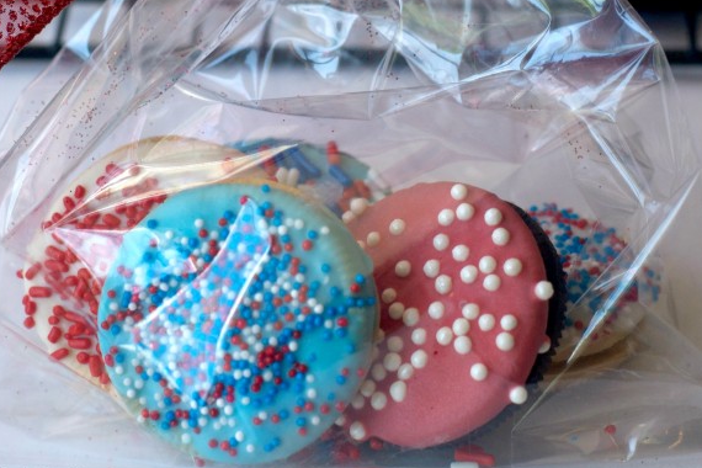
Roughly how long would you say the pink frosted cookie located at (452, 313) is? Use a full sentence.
Based on the photo, the length of the pink frosted cookie located at (452, 313) is estimated at 1.7 in.
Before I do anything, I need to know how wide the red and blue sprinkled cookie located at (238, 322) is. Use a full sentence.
To fit around the red and blue sprinkled cookie located at (238, 322), the fingers should spread 1.7 in.
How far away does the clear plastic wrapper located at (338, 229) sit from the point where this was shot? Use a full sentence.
The depth of the clear plastic wrapper located at (338, 229) is 13.3 in.
